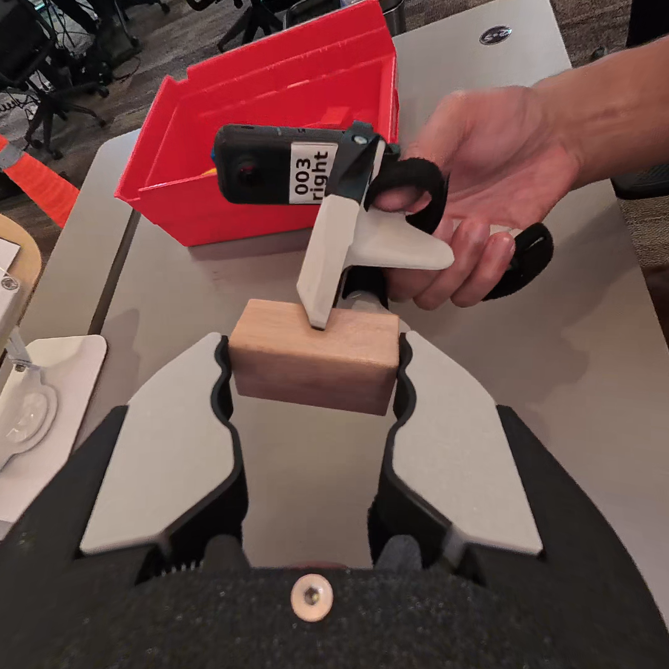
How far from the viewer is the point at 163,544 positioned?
56mm

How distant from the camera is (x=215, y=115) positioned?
1.635ft

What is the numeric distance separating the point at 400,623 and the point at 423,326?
0.287 metres

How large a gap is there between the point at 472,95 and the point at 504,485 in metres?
0.188

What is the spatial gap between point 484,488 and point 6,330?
41.5 cm

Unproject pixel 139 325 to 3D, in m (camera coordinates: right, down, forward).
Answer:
(-0.250, -0.009, 0.427)

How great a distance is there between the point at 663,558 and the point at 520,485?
0.235 meters

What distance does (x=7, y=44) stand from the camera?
1.988m

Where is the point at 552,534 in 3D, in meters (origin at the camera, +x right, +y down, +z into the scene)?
(0.038, 0.036, 0.060)

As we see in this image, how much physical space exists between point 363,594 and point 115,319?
49.9 centimetres

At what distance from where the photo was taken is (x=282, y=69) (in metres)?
0.448

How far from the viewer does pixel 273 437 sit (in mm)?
309

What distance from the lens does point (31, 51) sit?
2109mm

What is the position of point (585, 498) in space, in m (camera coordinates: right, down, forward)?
(0.049, 0.032, 0.067)

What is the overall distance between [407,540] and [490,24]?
63.0 centimetres

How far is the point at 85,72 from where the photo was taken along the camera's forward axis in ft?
8.831

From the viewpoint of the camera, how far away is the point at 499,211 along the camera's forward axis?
210 millimetres

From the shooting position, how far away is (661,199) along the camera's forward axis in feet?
3.445
